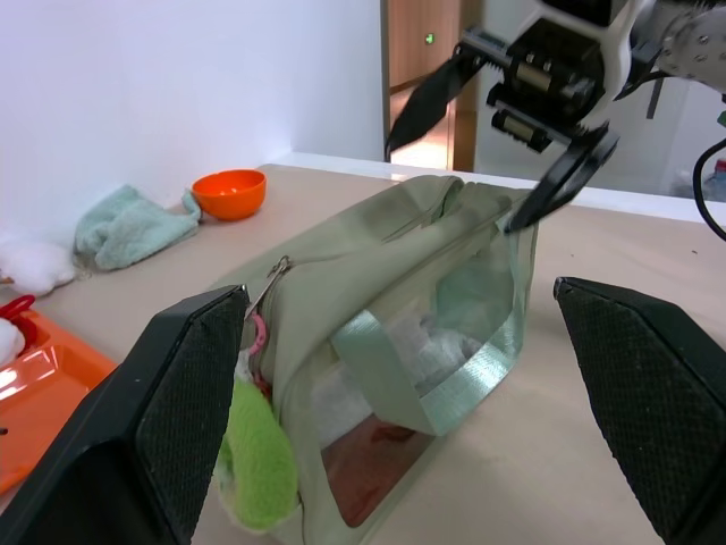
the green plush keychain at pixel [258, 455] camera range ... 0.158 metres
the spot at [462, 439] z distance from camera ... 0.306 metres
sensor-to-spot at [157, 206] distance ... 0.641 metres
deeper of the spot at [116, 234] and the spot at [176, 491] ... the spot at [116, 234]
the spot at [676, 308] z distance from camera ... 0.074 metres
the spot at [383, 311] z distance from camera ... 0.212 metres
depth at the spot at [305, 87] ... 0.915 metres
